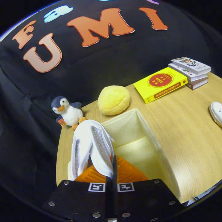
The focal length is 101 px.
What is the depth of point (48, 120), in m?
0.874
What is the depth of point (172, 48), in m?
0.477
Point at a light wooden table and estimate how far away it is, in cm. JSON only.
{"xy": [194, 145], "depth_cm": 23.1}
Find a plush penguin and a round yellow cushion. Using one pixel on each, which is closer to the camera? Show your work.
Plush penguin: at (67, 111), depth ≈ 52.3 cm
Round yellow cushion: at (113, 100), depth ≈ 43.5 cm
Compare the depths: 43.5 < 52.3
Answer: round yellow cushion
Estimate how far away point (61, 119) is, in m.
0.551
